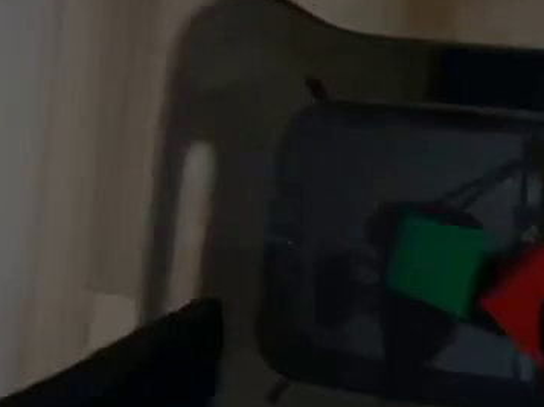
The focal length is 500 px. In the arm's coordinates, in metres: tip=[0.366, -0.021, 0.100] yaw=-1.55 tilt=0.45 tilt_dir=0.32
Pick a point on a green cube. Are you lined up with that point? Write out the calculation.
Green cube: at (439, 249)
Where the gripper would land: (399, 300)
Gap right in the picture: about 0.016 m
Gap up in the picture: about 0.020 m
Picture right, in the arm's axes = (cos(yaw), sin(yaw)) = (cos(-1.55), sin(-1.55)) = (0.021, -1.000)
Picture up, in the arm's axes = (-sin(yaw), cos(yaw)) = (1.000, 0.021)
Move = gap right * picture right + gap up * picture up = 0.016 * (0.021, -1.000) + 0.020 * (1.000, 0.021) = (0.020, -0.016) m
Goal = tip + move = (0.366, -0.021) + (0.020, -0.016) = (0.386, -0.037) m
Distance to move = sqrt(0.020^2 + (-0.016)^2) = 0.026 m
Lined up (within 0.02 m)? 0.026 >= 0.02, so no
